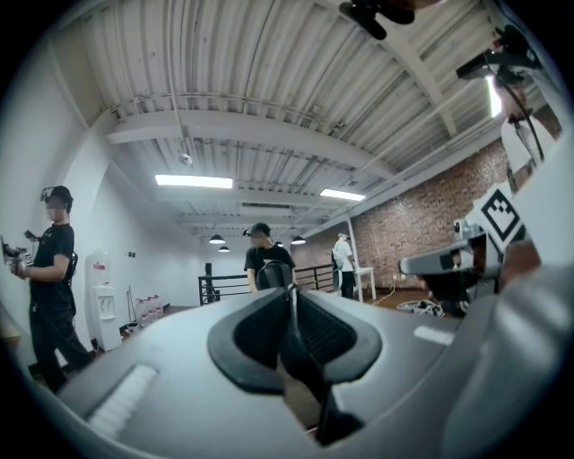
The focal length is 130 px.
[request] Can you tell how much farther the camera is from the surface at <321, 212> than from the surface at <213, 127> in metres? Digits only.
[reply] 3.50
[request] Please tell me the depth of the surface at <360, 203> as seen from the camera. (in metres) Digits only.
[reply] 3.97
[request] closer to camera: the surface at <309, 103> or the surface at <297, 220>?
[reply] surface at <309, 103>
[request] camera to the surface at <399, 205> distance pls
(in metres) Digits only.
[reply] 2.84
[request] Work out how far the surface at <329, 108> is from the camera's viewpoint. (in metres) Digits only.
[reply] 1.44
